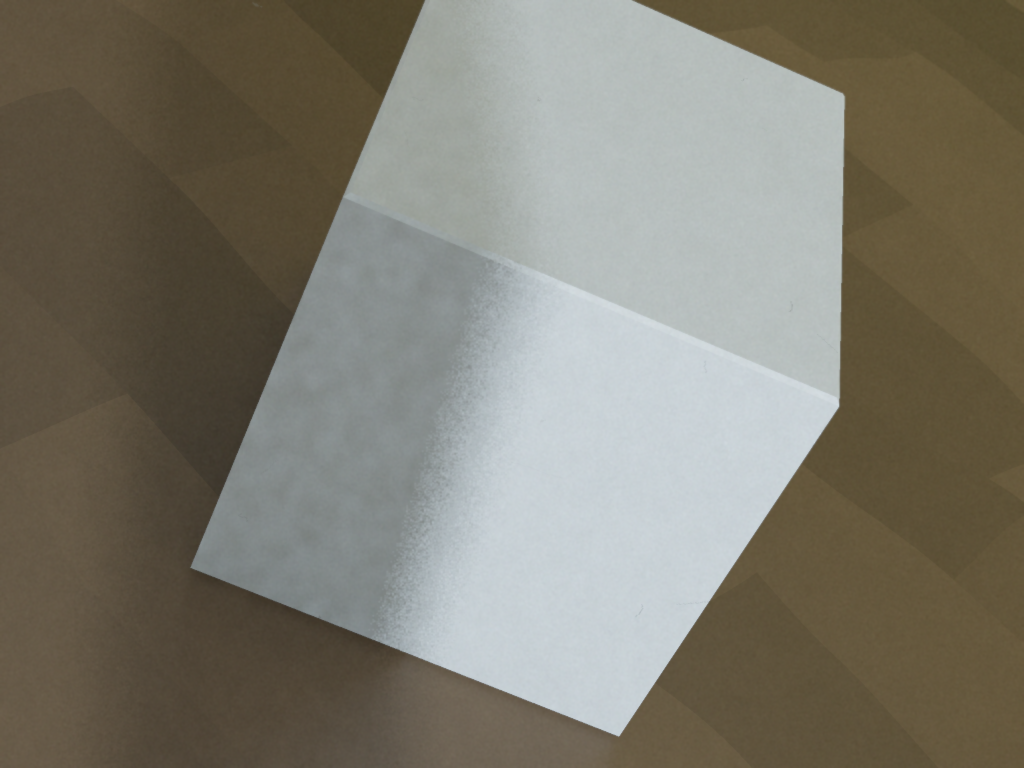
From where the picture was taken, the box near (550, 351) is about 30 cm away.
The surface at (725, 27) and the surface at (333, 208) differ in depth, and the closer of them is the surface at (333, 208).
The surface at (279, 440) lies at roughly 32 cm from the camera.
From the viewpoint of this photo, the surface at (447, 666) is 35 cm away.
Between the surface at (861, 160) and the surface at (734, 613), the object deeper in the scene is the surface at (861, 160).
